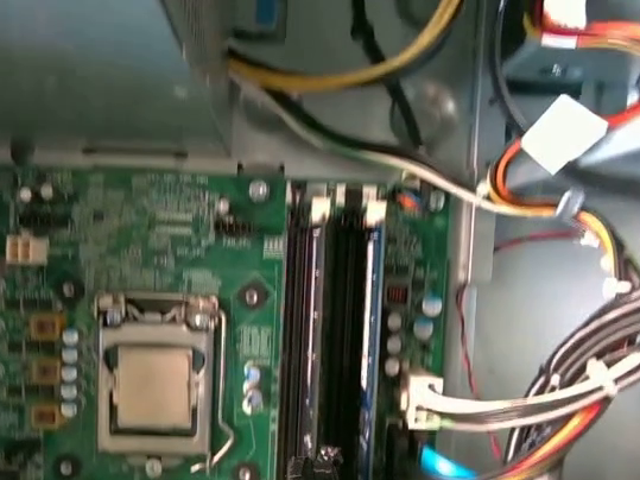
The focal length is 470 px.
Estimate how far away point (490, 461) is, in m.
0.215
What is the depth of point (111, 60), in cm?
10.6
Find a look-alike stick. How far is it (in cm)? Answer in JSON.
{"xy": [363, 332], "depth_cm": 17.8}
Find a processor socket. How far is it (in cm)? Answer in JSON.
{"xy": [152, 380], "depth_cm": 19.2}
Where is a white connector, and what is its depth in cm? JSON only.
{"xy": [419, 398], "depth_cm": 17.5}
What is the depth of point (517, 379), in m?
0.217
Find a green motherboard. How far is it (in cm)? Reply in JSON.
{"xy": [168, 225], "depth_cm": 19.4}
